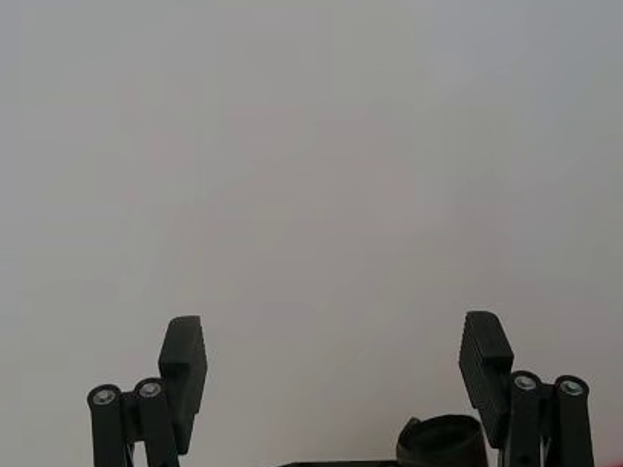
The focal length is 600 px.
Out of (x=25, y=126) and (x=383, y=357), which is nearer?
(x=25, y=126)

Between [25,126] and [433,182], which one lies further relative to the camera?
[433,182]

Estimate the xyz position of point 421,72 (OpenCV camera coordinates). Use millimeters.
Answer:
(64, -93, 358)

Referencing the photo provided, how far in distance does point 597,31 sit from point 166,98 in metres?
0.26

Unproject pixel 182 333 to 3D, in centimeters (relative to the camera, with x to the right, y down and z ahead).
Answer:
(-3.6, 2.8, 16.9)

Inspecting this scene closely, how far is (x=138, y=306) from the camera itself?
13.65 inches

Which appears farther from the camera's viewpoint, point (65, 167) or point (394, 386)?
point (394, 386)

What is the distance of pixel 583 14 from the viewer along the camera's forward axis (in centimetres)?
36.8

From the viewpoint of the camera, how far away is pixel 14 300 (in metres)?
0.34

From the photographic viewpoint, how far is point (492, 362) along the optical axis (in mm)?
159

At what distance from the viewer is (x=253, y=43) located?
0.34 meters

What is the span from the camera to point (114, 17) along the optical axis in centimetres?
32.8

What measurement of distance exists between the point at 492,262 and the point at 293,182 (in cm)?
13.8

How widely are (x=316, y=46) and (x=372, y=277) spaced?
0.14 meters

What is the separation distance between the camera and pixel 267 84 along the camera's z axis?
0.34 m

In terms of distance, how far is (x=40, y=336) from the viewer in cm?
33.8

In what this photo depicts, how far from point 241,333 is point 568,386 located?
0.780 ft

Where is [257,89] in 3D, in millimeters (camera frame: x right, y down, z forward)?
(-30, -80, 345)

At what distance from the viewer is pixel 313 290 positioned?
1.197ft

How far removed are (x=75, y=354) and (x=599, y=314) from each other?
336mm

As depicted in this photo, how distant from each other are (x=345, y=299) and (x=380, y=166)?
83 millimetres
